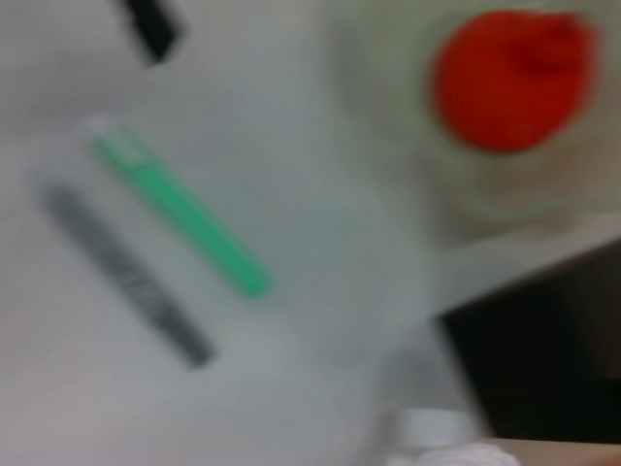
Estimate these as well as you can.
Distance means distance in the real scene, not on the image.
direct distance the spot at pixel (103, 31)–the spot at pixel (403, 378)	25 cm
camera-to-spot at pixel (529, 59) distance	31 cm
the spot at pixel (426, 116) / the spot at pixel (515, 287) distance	14 cm
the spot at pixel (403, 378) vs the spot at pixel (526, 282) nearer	the spot at pixel (526, 282)
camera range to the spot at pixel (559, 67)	31 cm
